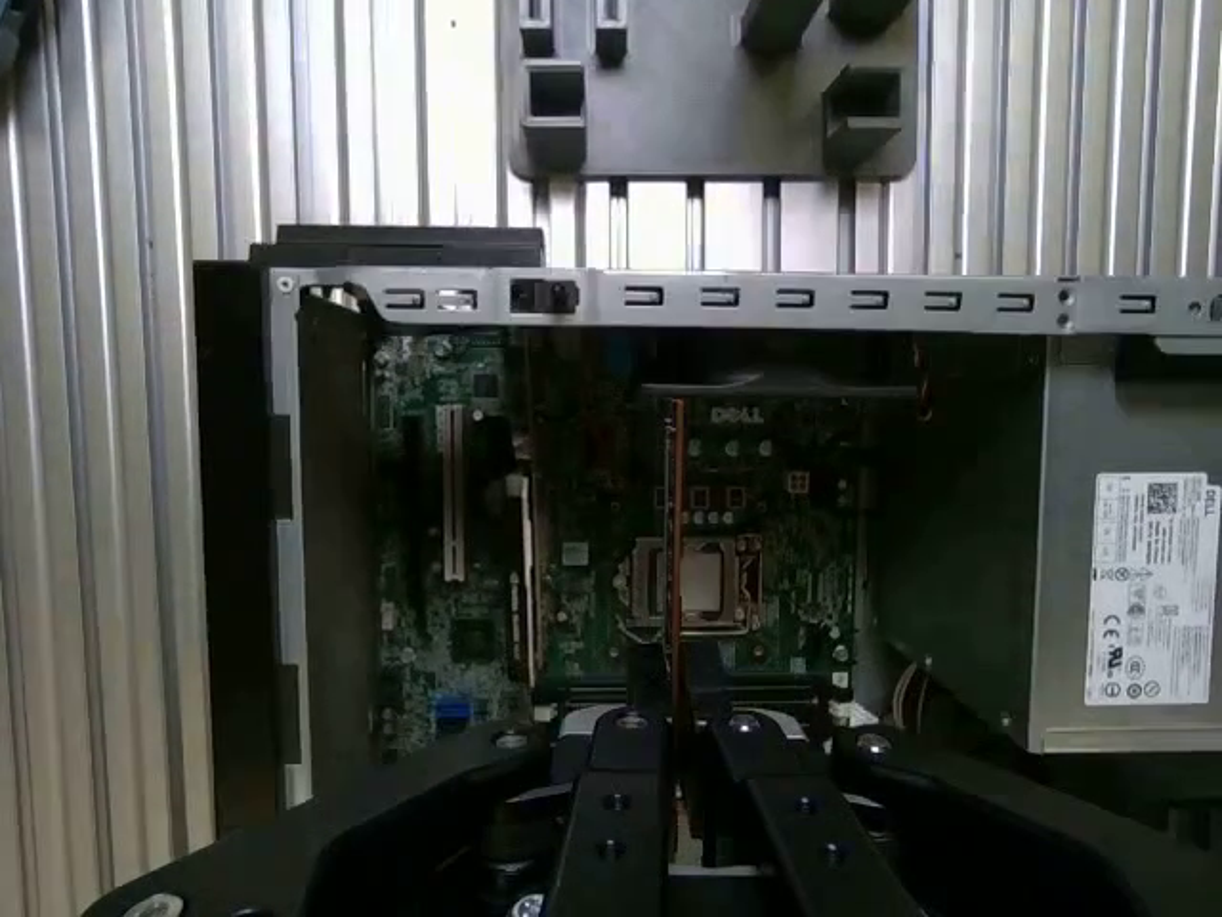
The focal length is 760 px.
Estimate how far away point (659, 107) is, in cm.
37.2
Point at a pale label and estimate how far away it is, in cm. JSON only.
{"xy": [1127, 575], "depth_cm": 24.7}
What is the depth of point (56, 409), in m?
0.381
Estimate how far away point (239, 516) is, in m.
0.223
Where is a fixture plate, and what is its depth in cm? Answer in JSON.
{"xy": [707, 134], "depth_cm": 37.5}
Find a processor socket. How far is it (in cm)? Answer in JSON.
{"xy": [711, 583], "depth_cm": 38.2}
